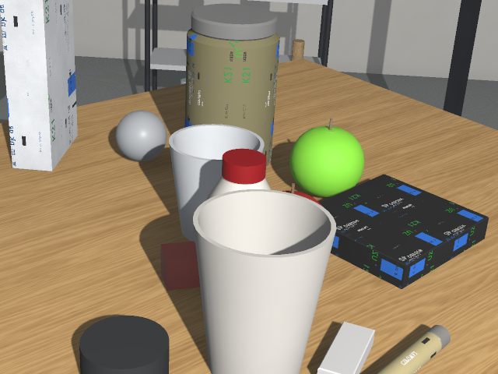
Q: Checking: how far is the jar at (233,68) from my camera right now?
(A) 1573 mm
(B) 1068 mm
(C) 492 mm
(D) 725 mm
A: (D)
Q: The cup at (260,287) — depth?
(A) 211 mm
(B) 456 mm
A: (B)
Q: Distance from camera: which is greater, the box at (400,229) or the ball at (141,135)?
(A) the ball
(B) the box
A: (A)
